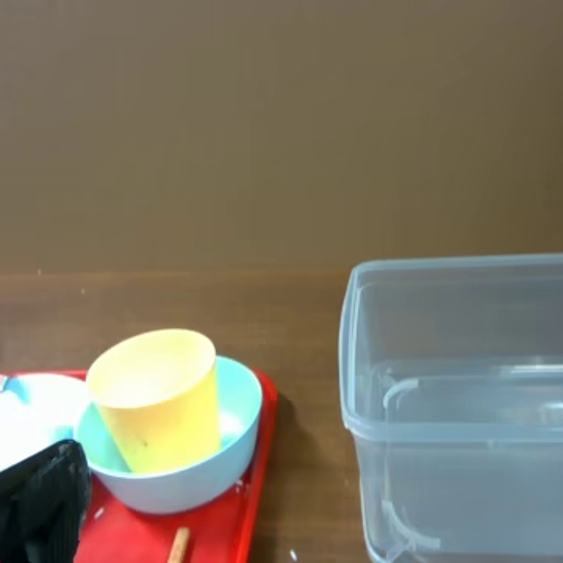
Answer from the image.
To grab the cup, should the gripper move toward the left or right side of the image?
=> Left.
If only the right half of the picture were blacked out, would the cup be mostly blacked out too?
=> No.
